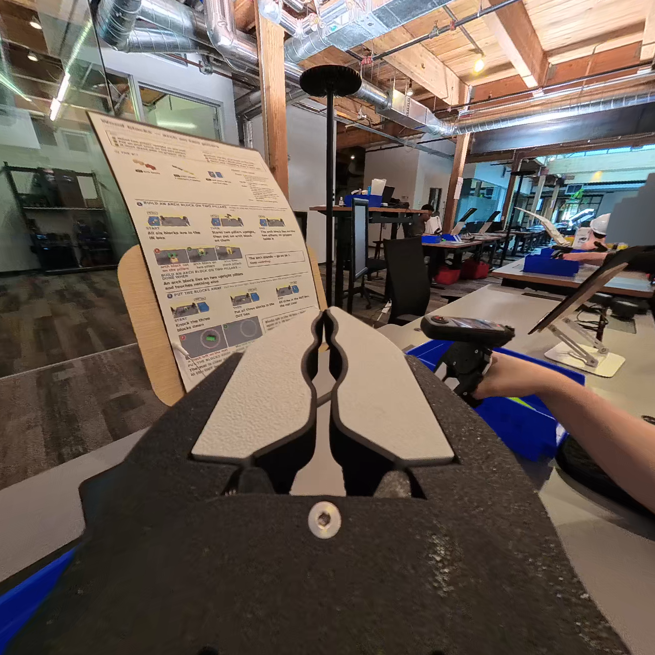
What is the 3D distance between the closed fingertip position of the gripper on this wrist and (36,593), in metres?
0.341

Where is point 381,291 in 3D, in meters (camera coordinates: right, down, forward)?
(0.835, -0.565, 4.273)

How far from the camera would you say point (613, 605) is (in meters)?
0.298

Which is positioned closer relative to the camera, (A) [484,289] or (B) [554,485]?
(B) [554,485]

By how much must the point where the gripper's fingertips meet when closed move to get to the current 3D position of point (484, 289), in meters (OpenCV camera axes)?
(1.007, -0.234, 1.615)

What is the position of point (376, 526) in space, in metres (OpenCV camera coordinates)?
(0.009, 0.035, 0.049)

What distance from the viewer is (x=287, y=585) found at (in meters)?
0.042

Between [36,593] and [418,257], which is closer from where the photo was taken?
[36,593]

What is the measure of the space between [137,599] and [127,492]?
0.022 metres

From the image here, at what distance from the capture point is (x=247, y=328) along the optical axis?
45.5 centimetres

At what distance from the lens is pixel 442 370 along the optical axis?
461 mm

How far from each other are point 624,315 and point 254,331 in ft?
5.600

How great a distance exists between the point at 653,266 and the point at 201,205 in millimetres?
2359

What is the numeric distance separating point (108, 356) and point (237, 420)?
2.827 meters

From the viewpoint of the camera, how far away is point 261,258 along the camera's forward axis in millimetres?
484

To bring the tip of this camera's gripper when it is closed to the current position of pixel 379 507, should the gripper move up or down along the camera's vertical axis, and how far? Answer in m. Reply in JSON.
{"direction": "down", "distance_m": 0.041}

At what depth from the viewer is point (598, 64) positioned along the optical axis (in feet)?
13.620

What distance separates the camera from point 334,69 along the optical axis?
5.377 feet

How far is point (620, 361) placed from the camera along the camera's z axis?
0.880 meters

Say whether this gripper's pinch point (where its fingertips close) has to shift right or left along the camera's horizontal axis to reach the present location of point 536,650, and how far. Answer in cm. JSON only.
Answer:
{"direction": "right", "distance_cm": 2.9}

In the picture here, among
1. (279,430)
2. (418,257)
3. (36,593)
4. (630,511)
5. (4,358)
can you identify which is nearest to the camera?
(279,430)

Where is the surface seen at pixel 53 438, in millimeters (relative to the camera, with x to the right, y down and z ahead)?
(-1431, 577, 1433)

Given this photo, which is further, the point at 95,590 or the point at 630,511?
the point at 630,511

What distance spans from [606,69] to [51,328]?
26.532 feet

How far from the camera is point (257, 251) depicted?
0.480m

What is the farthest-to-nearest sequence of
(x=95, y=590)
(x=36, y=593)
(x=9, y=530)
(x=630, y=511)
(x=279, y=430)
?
(x=630, y=511), (x=9, y=530), (x=36, y=593), (x=279, y=430), (x=95, y=590)

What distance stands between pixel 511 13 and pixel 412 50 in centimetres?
121.3
